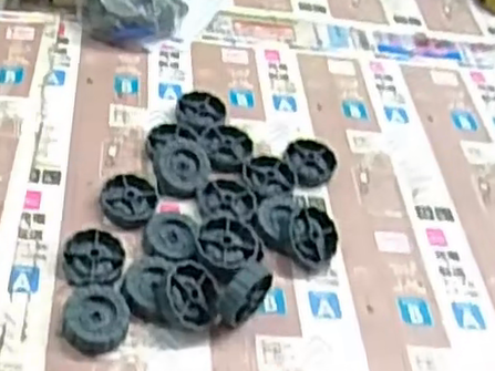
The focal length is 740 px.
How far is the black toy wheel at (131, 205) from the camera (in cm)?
50.2
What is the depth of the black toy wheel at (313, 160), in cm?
55.0
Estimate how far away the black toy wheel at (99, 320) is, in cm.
43.4
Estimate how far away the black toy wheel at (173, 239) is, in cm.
48.0
